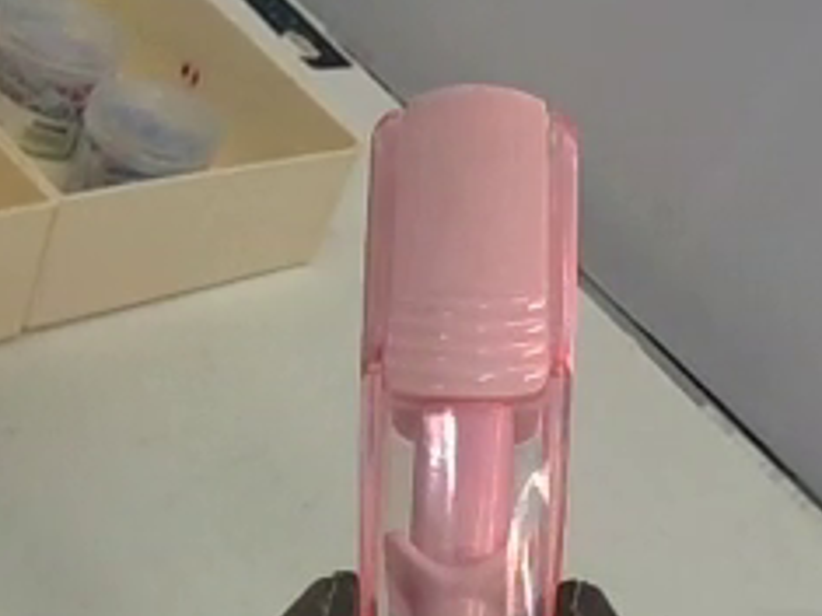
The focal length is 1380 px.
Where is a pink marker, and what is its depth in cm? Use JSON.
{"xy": [470, 208], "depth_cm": 14.1}
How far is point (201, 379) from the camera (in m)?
0.593
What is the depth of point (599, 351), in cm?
73.9
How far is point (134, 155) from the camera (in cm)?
59.8
